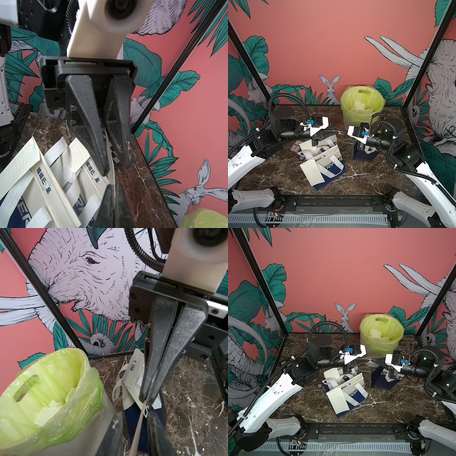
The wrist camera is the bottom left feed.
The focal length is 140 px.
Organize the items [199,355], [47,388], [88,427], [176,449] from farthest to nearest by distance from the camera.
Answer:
1. [47,388]
2. [176,449]
3. [88,427]
4. [199,355]

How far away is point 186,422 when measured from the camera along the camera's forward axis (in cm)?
44.9

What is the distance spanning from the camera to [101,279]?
0.65 meters

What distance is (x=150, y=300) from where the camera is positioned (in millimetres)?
131

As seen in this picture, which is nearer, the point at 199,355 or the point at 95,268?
the point at 199,355

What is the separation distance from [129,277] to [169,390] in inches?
18.74

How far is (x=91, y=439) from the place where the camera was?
1.306ft

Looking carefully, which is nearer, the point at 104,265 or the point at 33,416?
the point at 33,416

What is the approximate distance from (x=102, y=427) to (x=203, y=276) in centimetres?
43.3

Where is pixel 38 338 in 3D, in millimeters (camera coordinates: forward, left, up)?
(752, 362, 19)

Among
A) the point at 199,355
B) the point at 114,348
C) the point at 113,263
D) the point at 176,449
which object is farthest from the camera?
the point at 114,348

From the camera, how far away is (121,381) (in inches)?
13.80

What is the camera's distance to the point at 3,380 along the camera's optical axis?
1.995 ft

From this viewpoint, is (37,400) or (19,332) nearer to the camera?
(37,400)

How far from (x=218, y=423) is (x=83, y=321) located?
2.455 feet

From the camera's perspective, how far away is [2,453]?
1.007 ft

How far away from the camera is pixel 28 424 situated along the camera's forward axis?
0.48 metres

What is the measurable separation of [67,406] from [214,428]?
42.7cm

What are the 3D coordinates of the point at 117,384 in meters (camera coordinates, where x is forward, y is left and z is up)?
(0.358, -0.012, -0.097)

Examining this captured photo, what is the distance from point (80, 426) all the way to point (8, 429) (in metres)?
0.21

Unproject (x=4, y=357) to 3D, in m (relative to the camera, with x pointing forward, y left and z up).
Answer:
(0.620, 0.421, -0.055)

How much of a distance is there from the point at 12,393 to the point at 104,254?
1.816ft

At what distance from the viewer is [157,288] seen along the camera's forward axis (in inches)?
4.82
